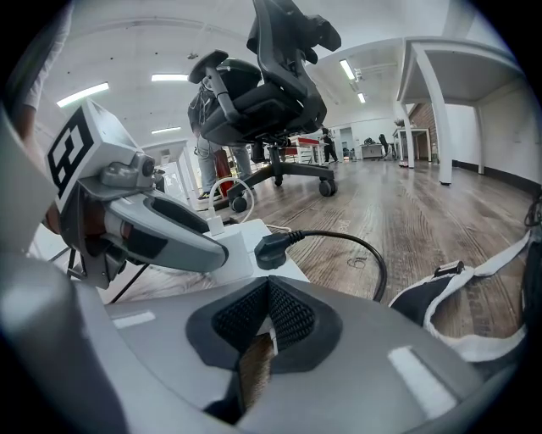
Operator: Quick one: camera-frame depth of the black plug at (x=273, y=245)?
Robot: 0.132 m.
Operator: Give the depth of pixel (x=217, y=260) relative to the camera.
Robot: 0.097 m.
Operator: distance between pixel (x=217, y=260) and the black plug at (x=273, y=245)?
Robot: 0.058 m.
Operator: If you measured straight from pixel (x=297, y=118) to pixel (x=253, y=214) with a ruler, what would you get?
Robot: 0.415 m.
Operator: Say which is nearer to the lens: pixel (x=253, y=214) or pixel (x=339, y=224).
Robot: Pixel (x=339, y=224).
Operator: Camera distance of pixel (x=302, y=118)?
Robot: 0.420 m.
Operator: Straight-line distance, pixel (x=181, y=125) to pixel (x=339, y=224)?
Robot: 6.958 m.
